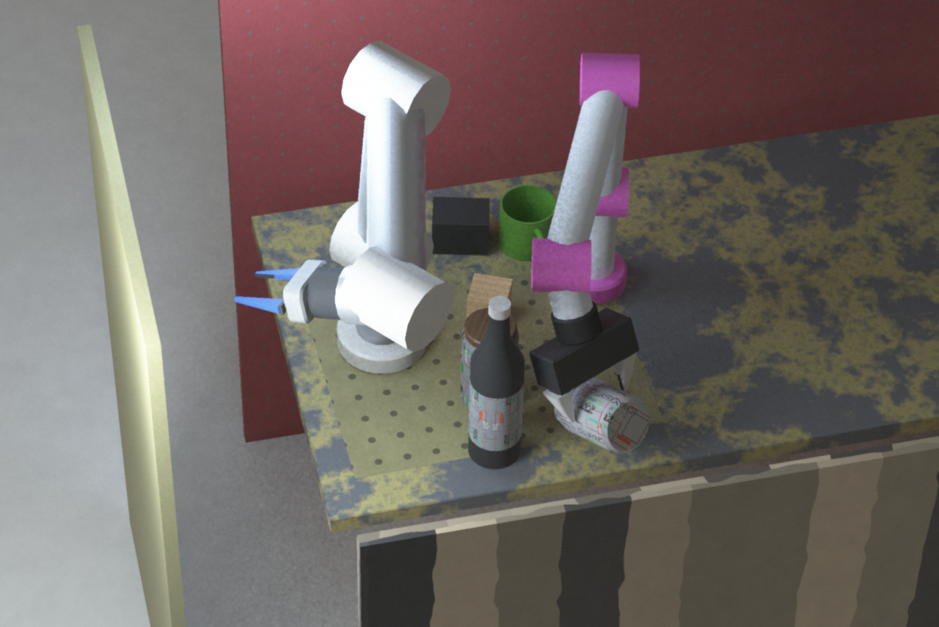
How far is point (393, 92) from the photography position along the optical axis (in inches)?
150.36

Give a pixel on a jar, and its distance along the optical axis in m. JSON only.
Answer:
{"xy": [607, 416], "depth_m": 3.938}

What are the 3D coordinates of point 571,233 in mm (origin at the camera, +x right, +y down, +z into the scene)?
(140, -110, 3881)

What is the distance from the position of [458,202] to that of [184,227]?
116.2cm

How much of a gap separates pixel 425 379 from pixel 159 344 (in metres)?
0.630

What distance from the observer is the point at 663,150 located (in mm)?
4700

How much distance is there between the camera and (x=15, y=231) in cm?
533.6

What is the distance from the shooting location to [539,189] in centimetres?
432.1

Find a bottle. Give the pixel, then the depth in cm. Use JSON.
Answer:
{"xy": [496, 393], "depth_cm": 391.2}

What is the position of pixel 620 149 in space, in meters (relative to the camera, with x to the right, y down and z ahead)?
(0.218, -0.236, 4.051)

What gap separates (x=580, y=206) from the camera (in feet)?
12.763

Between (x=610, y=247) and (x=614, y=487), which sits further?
(x=614, y=487)

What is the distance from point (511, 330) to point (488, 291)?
190mm

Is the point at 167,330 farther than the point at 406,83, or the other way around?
the point at 167,330

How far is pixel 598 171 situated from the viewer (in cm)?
390.7

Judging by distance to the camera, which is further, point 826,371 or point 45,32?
point 45,32

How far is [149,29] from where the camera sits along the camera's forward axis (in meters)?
5.752

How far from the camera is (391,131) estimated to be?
12.440 ft

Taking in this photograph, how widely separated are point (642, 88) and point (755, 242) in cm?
37.9
